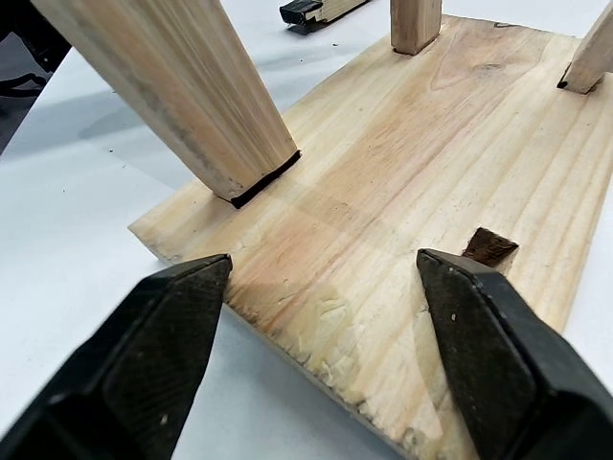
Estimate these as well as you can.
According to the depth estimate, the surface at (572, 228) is 10.5 centimeters from the camera.
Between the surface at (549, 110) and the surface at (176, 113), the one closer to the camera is the surface at (176, 113).
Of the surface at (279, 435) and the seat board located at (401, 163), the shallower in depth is the surface at (279, 435).
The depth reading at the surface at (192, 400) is 7.5 centimeters.
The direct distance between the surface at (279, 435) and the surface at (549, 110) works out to 18.9 centimeters.
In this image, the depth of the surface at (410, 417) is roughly 7.6 centimeters.
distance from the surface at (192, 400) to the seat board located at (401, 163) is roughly 11.8 centimeters
